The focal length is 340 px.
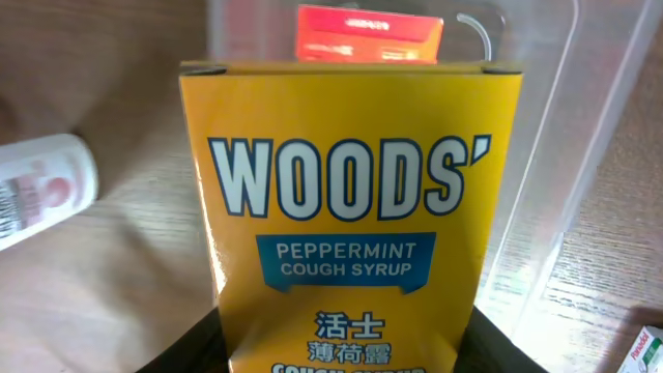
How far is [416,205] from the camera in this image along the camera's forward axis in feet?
0.20

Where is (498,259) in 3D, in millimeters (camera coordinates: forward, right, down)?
(232, 118, 51)

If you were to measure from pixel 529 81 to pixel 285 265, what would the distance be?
0.626 ft

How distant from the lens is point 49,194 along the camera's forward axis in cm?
22.9

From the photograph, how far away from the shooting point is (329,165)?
2.30 inches

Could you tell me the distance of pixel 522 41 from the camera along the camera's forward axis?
184mm

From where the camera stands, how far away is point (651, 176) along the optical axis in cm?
19.7

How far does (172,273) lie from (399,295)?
27.1 cm

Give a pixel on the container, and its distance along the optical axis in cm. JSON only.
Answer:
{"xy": [577, 131], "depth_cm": 19.5}

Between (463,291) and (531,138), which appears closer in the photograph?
(463,291)

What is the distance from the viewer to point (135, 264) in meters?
0.29

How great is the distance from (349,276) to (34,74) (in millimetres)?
301

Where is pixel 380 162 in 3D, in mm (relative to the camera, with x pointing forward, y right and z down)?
(58, 9, -4)

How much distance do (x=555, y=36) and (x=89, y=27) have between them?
29.0cm

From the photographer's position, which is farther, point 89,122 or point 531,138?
point 89,122

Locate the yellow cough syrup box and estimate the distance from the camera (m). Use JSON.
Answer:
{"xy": [350, 207], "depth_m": 0.061}

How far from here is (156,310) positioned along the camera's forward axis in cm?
30.7

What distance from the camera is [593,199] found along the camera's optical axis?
207 mm

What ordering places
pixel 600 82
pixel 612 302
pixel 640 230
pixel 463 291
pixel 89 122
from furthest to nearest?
pixel 89 122, pixel 612 302, pixel 640 230, pixel 600 82, pixel 463 291
